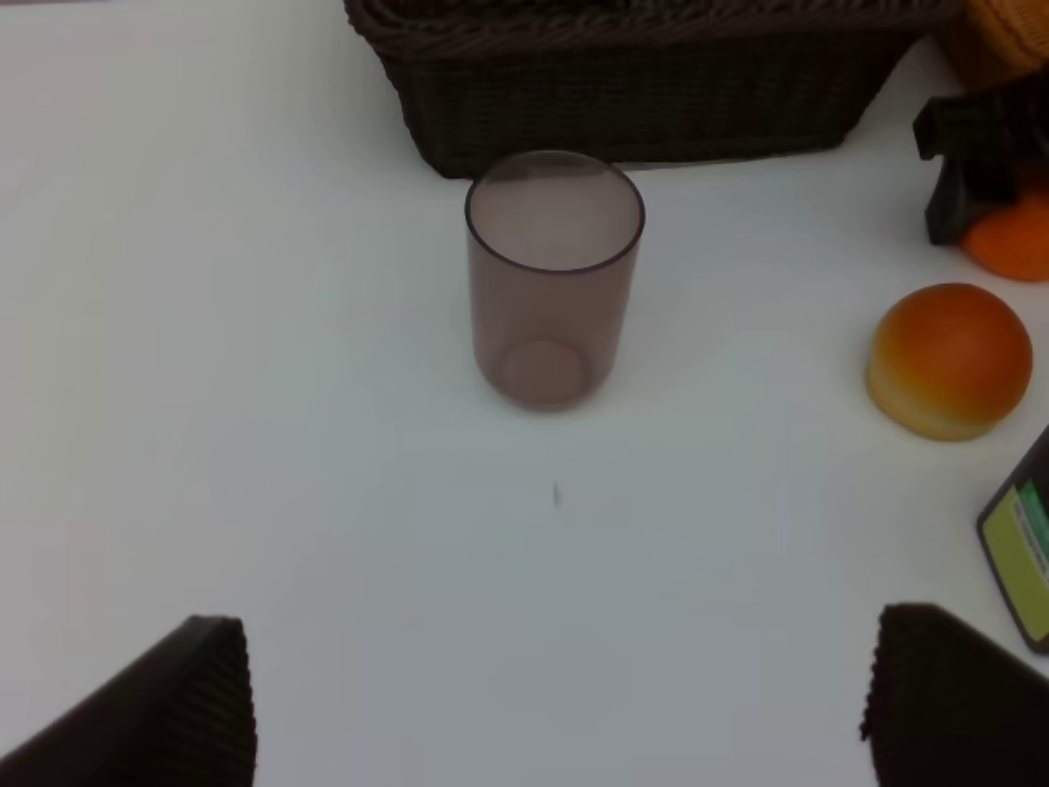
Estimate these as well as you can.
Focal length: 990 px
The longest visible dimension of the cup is 10.6 cm.
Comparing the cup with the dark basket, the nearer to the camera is the cup.
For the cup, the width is 6.1 cm.
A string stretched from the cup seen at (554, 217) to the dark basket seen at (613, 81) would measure 11.3 cm.
